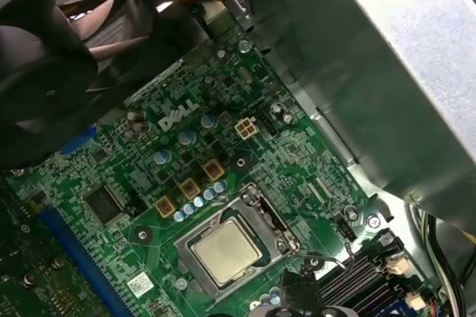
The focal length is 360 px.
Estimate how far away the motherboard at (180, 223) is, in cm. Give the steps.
Real span ≈ 16.3 cm
Endpoints: (93, 289), (313, 124)
Span in the image = √((313 − 93)² + (289 − 124)²) = 275 px
Distance from the camera = focal length × real span / span in the image = 360 × 16.3 / 275 = 21.3 cm
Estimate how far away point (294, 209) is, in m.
0.219
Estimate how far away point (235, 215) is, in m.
0.214
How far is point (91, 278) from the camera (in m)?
0.209
